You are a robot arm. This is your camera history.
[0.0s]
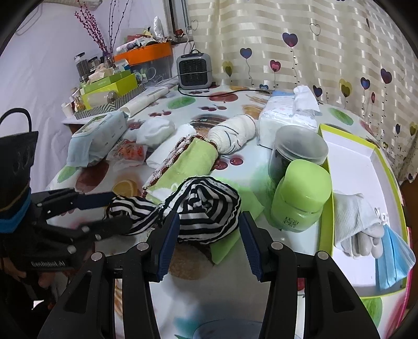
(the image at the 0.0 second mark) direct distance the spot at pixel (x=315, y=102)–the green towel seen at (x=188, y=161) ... 204mm.
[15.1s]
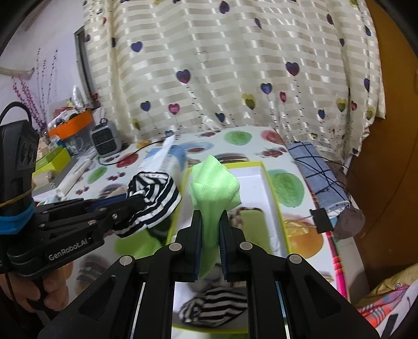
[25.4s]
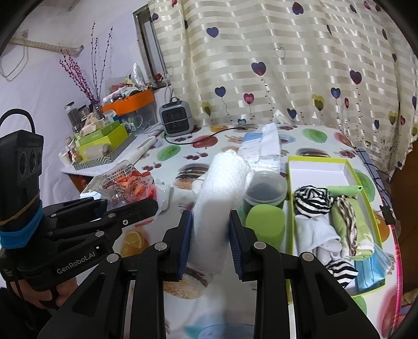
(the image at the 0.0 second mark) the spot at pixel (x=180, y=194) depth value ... 157mm.
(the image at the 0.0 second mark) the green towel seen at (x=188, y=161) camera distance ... 191mm.
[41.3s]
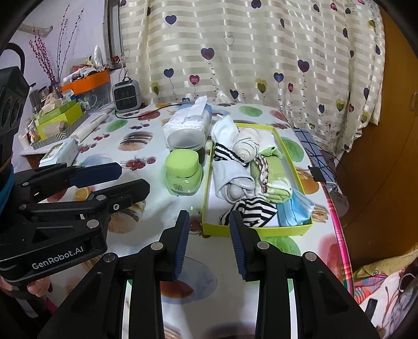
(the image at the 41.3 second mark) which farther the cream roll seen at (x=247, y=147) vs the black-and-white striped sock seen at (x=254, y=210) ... The cream roll.
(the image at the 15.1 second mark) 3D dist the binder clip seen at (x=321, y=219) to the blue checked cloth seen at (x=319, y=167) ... 441mm.
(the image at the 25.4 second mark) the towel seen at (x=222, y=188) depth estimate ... 120mm.
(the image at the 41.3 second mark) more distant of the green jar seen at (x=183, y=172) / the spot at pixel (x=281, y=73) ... The spot at pixel (x=281, y=73).
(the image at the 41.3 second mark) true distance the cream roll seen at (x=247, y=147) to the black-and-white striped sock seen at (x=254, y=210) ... 121mm.
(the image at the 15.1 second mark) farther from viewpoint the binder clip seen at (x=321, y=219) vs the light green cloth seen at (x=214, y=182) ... The binder clip.
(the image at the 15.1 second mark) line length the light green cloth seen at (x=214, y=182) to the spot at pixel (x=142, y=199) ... 83mm.
